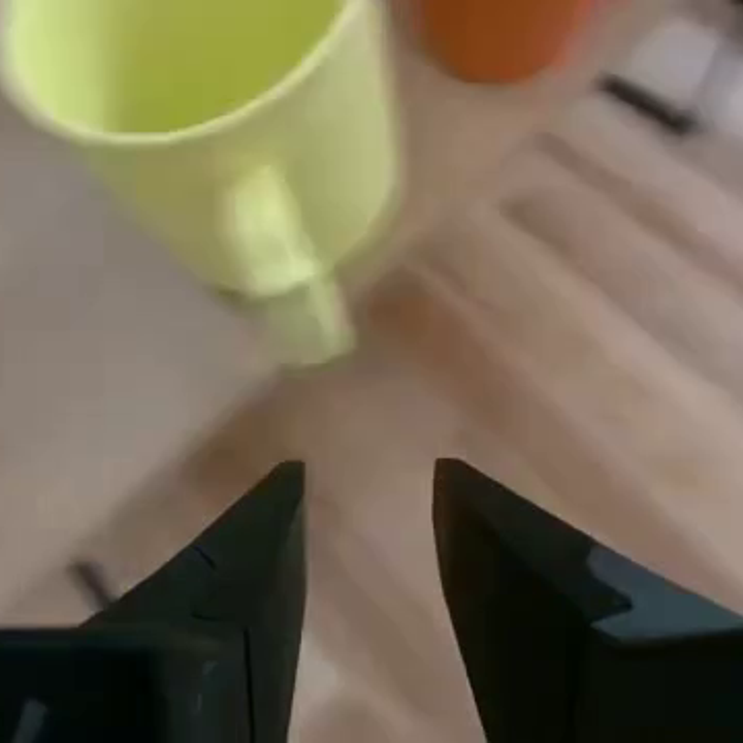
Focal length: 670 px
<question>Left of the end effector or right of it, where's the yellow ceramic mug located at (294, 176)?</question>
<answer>left</answer>
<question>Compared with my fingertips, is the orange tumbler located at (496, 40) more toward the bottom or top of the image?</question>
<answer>top</answer>
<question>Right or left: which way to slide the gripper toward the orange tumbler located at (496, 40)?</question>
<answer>right</answer>
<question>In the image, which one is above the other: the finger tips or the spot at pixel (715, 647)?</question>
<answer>the finger tips</answer>
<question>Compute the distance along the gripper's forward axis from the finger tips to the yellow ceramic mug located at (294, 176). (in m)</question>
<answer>approximately 0.069 meters</answer>
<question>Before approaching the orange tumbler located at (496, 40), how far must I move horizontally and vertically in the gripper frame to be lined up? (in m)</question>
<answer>right 0.045 meters; up 0.079 meters</answer>
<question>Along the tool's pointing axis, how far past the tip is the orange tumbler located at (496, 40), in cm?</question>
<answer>approximately 13.2 centimeters</answer>
